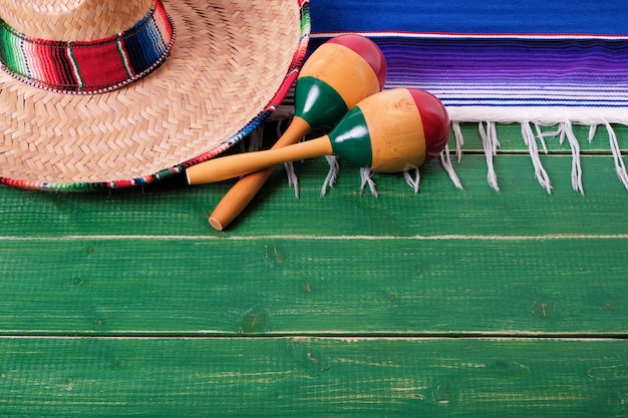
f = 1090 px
Query: How far back from the lens is the fringe tassel at (575, 155)?
Result: about 998 mm
Query: Can you estimate how far the fringe tassel at (575, 155) is from the wooden maraca handle at (256, 160)?
Result: about 296 mm
Query: What depth would a depth sensor at the camera report for the wooden maraca handle at (256, 160)?
Result: about 931 mm
Query: what's the real distance the spot at pixel (43, 218) to the maraca at (357, 138)
Result: about 278 mm
Query: Based on this photo, what's the distance between the spot at pixel (26, 128) and the spot at pixel (1, 222)?
Result: about 83 mm
Query: The maraca at (357, 138) — depth?
Result: about 932 mm
